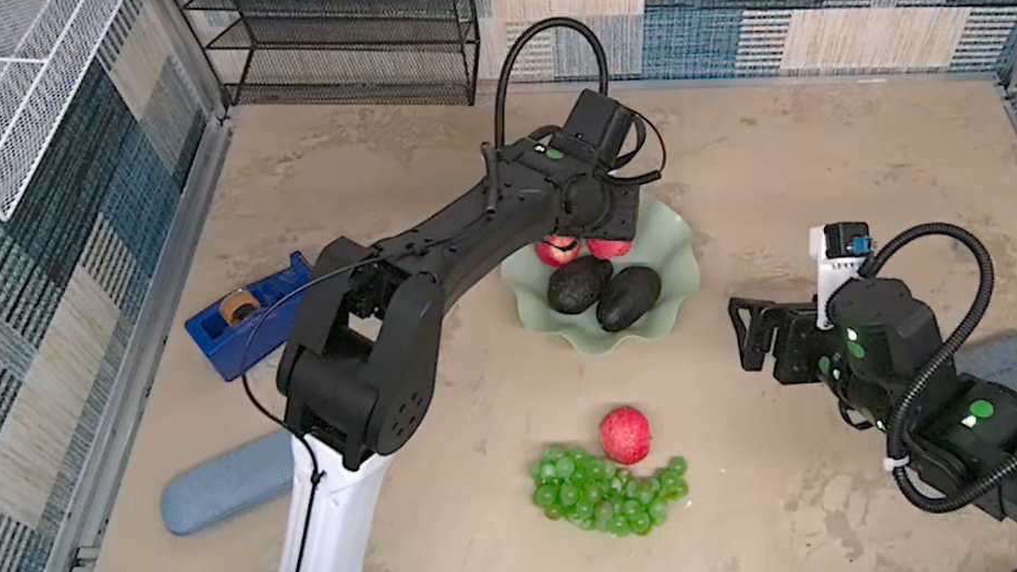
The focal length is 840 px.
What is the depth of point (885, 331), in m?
0.609
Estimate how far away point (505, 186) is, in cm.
68.4
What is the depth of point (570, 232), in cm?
90.2
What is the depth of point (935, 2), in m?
1.185
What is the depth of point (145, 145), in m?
1.089
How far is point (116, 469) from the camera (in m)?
0.908
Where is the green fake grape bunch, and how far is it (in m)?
(580, 485), 0.827 m
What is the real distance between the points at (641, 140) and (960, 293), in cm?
47.6
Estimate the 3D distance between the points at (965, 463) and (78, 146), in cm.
93.7
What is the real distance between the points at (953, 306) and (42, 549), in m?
1.041
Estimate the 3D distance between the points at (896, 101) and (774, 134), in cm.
19.0
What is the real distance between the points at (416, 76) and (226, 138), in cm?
28.3
